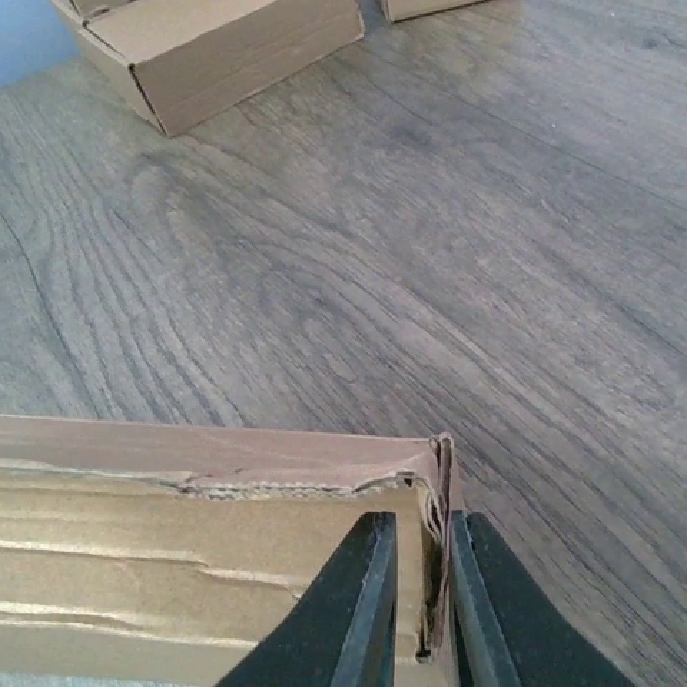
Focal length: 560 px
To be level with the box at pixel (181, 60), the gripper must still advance 0.349m.
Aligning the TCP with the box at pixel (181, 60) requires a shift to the left.
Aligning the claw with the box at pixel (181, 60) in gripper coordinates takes 0.164m left and 0.086m up.
